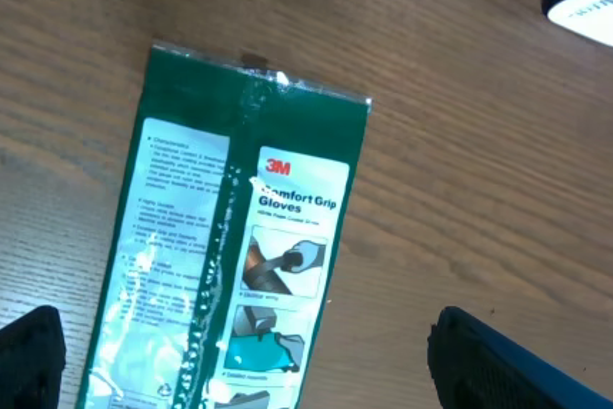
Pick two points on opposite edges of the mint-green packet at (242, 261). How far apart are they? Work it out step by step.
Physical span ≈ 13.3 cm
Edges: (115, 233), (327, 280)
Apparent span = √((327 - 115)² + (280 - 233)²) = 217 px
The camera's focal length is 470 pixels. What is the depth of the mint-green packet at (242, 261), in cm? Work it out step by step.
Distance from the camera = focal length · physical span / apparent span = 470 · 13.3 / 217 = 28.8 cm
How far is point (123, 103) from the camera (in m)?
0.270
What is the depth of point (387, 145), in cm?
31.3
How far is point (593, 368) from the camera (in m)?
0.371
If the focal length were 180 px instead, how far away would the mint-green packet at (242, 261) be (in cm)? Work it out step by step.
Distance from the camera = focal length · physical span / apparent span = 180 · 13.3 / 217 = 11.0 cm
